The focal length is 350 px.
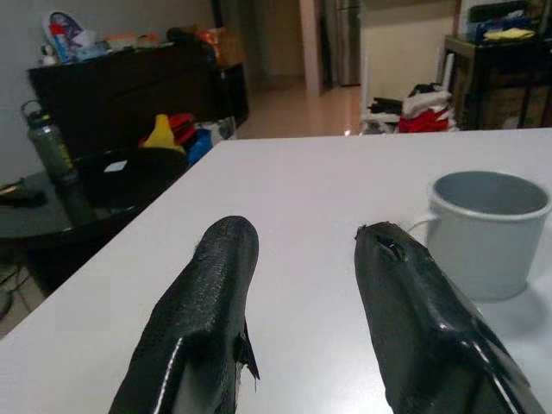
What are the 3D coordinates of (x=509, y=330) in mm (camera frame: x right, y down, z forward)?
(177, 92, 266)

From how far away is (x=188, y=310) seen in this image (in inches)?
2.40

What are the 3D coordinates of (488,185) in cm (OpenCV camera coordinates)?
(18.6, -2.2, 30.7)

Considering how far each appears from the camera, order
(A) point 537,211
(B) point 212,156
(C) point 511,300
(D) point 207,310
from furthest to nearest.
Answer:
(B) point 212,156 → (C) point 511,300 → (A) point 537,211 → (D) point 207,310

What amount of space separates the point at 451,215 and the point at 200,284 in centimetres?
24.7

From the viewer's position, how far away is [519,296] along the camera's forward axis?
0.963ft

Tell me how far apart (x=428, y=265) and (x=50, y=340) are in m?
0.329

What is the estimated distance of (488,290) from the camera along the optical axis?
29.0 centimetres

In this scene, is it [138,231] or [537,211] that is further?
[138,231]

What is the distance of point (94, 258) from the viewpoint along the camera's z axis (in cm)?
40.1

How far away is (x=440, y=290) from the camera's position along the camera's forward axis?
6.4 cm

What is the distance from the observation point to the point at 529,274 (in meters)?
0.313

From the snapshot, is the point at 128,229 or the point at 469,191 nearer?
the point at 469,191

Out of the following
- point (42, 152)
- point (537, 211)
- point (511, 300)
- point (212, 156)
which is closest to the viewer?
point (537, 211)

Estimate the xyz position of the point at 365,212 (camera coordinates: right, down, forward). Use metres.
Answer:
(0.107, 0.004, 0.428)

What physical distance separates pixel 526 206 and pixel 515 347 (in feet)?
0.356

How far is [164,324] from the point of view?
6.0cm

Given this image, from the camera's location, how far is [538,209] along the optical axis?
26.4cm

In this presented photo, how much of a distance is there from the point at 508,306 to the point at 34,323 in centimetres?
40.7

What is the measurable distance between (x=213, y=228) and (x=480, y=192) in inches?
11.76

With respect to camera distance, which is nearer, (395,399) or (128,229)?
(395,399)

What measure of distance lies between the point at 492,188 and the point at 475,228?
0.070m

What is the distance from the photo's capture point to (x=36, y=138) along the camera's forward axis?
1141mm
